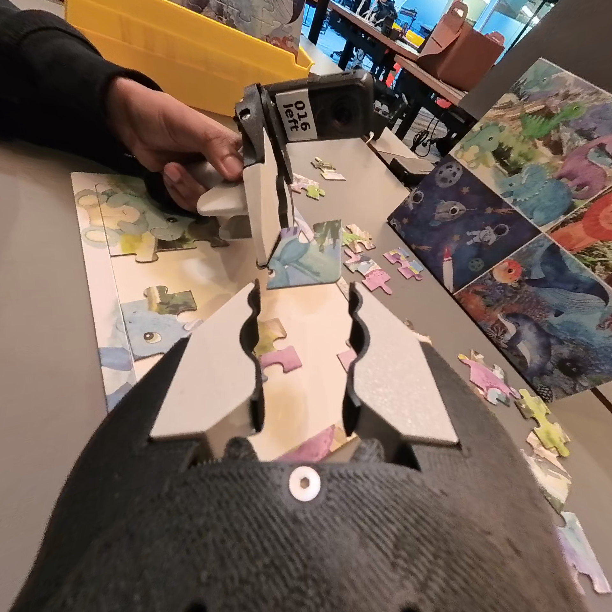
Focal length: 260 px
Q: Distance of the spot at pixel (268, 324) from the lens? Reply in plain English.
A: The camera sees the spot at pixel (268, 324) at a depth of 21.3 cm.
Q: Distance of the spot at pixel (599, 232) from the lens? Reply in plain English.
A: The camera sees the spot at pixel (599, 232) at a depth of 25.2 cm.
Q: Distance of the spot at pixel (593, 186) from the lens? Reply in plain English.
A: The camera sees the spot at pixel (593, 186) at a depth of 25.3 cm.
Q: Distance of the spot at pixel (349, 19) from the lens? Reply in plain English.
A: The camera sees the spot at pixel (349, 19) at a depth of 202.4 cm.
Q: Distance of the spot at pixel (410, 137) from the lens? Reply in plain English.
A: The camera sees the spot at pixel (410, 137) at a depth of 281.7 cm.
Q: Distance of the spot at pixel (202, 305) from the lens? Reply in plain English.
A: The camera sees the spot at pixel (202, 305) at a depth of 20.2 cm.
